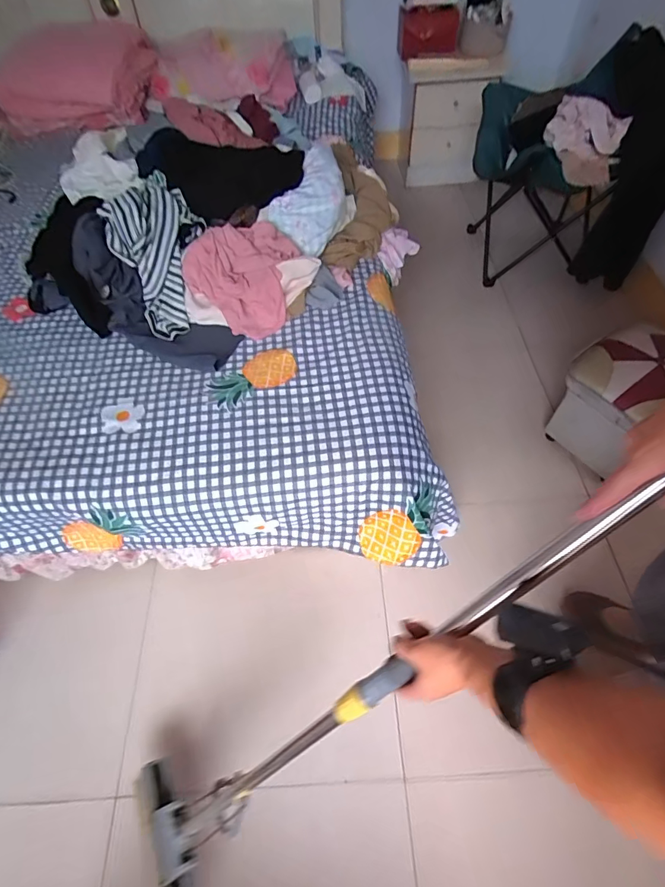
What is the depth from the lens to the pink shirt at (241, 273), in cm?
100.6
